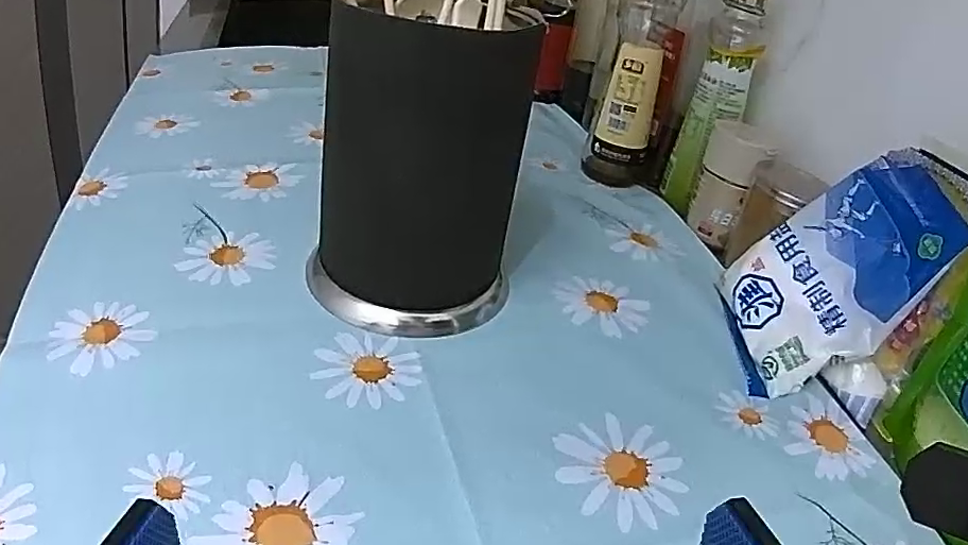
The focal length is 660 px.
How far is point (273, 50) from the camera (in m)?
0.770
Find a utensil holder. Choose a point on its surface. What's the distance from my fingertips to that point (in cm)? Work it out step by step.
Where the fingertips would meet: at (444, 496), depth ≈ 13.1 cm
Utensil holder: at (427, 111), depth ≈ 28.4 cm
Ahead = object depth - fingertip depth = 28.4 - 13.1 = 15.3 cm
Right of the fingertips ≈ -0.8 cm
Down from the fingertips ≈ -13.1 cm
Straight-line distance = √(ahead² + right² + down²) = √(15.3² + (-0.8)² + (-13.1)²) = 20.2 cm
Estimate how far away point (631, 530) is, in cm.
26.4
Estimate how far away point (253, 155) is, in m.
0.507
